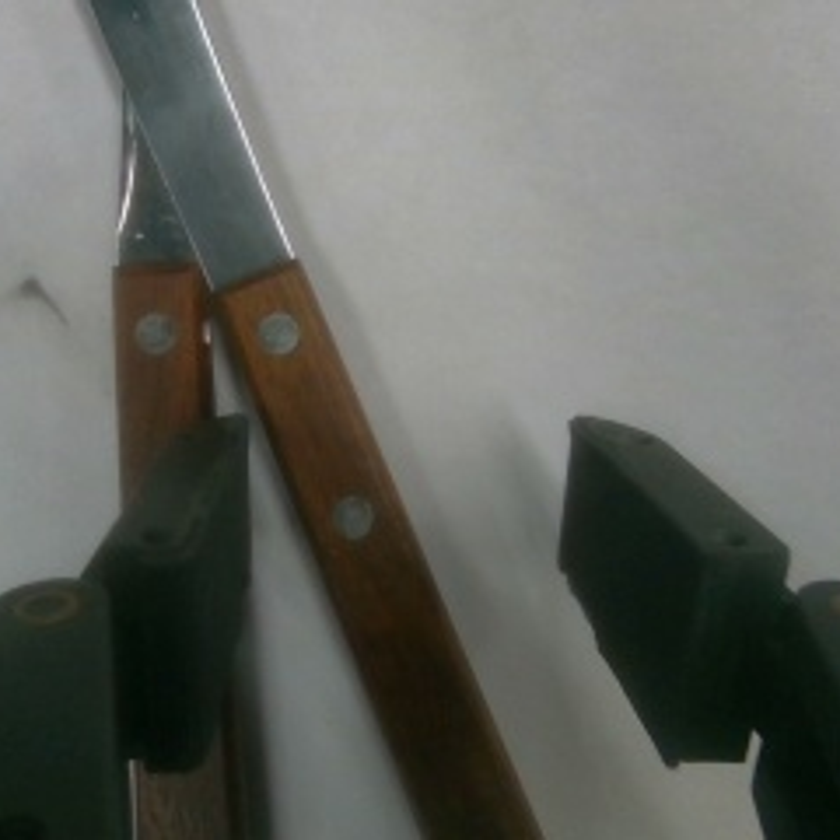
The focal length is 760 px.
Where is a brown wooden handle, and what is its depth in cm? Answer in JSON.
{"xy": [428, 708], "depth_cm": 10.1}
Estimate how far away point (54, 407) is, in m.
0.12
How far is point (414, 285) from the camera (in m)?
0.12
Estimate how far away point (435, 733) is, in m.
0.10
